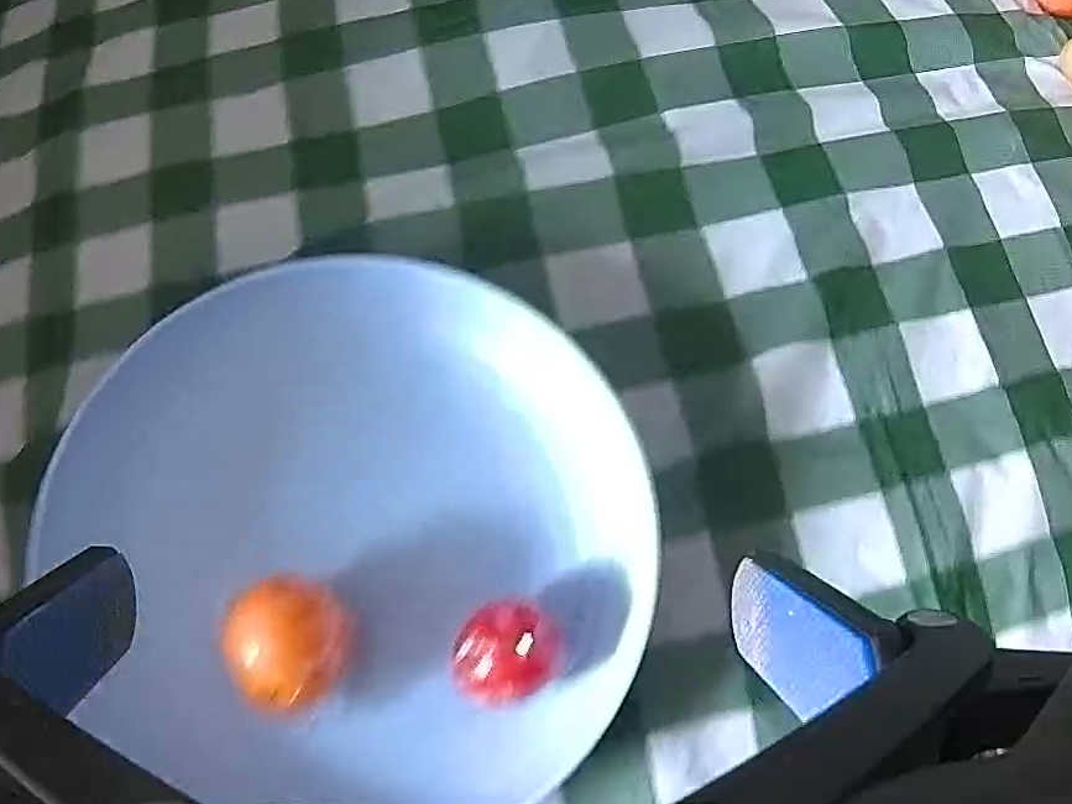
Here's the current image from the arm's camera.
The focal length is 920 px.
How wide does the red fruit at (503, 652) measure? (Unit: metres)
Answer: Close to 0.030 metres.
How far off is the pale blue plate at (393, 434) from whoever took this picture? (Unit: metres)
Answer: 0.302 metres, roughly.
